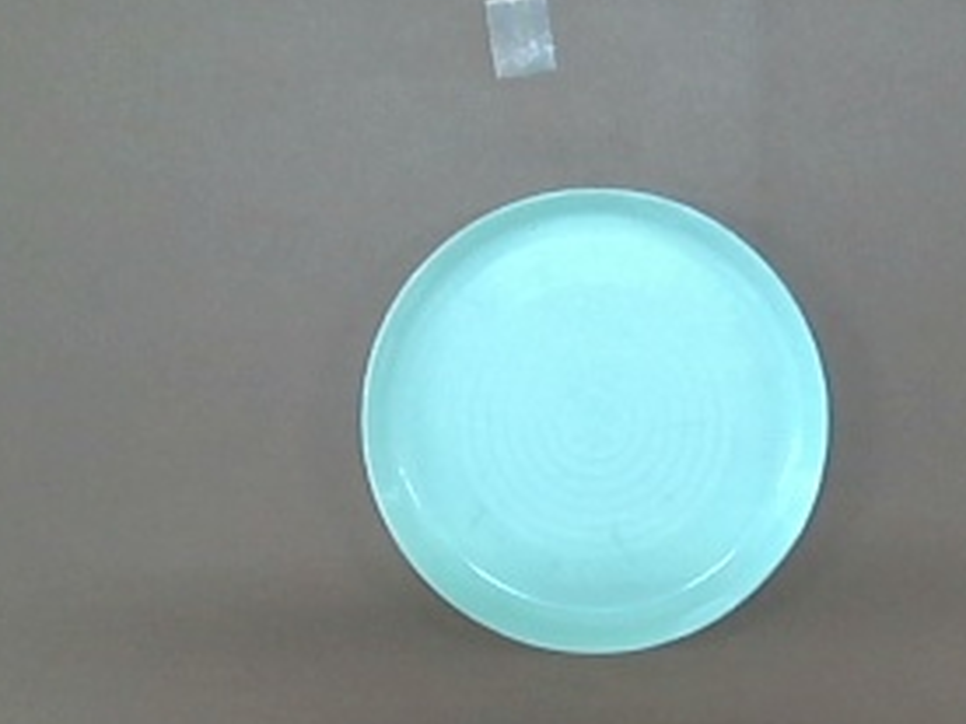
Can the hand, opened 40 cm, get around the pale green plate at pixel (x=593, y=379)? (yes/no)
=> yes
